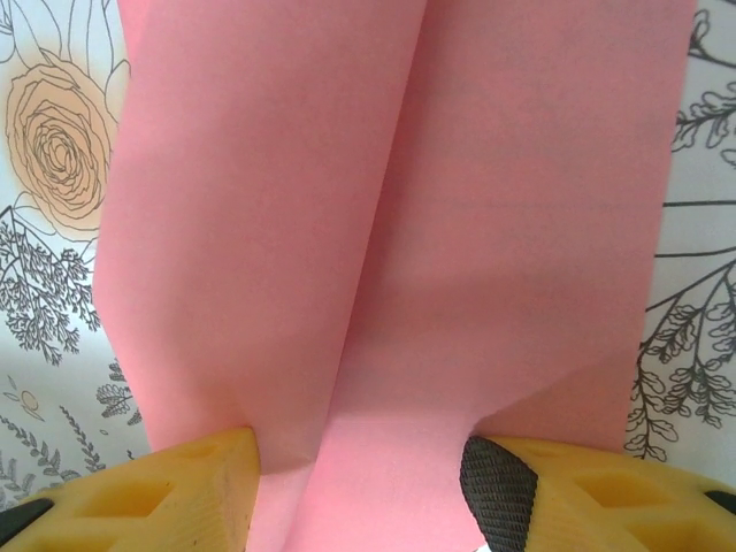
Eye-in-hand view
### If the end effector should aim straight at the pink paper plane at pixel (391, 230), what in-plane move is needed? Reply in plain English.
0.002 meters to the right and 0.045 meters up in the gripper's frame.

